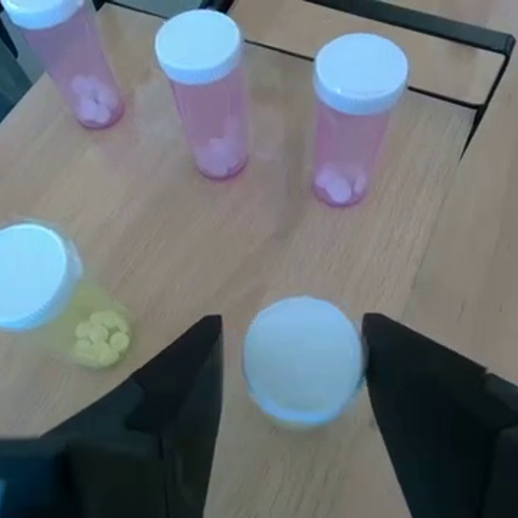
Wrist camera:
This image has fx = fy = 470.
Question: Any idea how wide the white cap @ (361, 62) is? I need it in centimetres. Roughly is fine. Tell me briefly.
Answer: Looks like 3 cm.

